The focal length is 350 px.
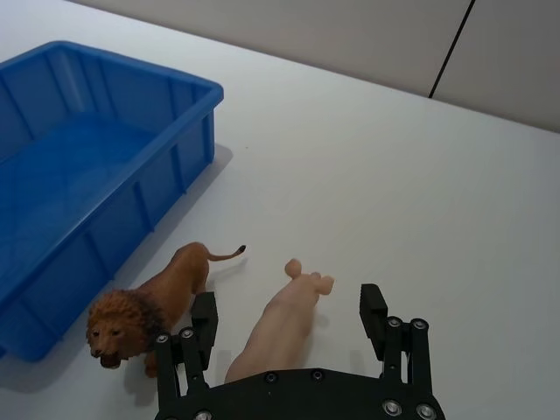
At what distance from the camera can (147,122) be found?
0.342 meters

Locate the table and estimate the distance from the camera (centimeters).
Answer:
[420, 201], 31.8 centimeters

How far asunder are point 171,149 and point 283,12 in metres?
0.327

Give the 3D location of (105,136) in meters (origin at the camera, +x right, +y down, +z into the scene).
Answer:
(-0.170, -0.073, 0.336)

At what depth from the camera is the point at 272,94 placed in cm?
43.0

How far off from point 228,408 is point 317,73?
45.5cm

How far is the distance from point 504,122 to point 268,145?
0.971ft

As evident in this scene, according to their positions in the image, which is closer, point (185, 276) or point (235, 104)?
point (185, 276)

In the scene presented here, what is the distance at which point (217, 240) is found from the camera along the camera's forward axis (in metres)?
0.269

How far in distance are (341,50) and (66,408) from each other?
483 mm

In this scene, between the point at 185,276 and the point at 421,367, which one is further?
the point at 185,276

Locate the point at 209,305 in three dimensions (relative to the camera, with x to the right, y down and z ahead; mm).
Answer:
(-32, 45, 162)

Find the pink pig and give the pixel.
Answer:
[282,326]

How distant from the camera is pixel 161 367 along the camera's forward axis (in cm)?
13.4

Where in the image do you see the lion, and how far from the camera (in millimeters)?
(156, 302), 171 millimeters

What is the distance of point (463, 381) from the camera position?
21.2 cm

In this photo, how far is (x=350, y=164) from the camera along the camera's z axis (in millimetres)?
349

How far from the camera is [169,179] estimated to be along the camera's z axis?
0.266 metres

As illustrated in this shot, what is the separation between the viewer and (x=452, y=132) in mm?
399

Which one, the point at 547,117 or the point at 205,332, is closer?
the point at 205,332
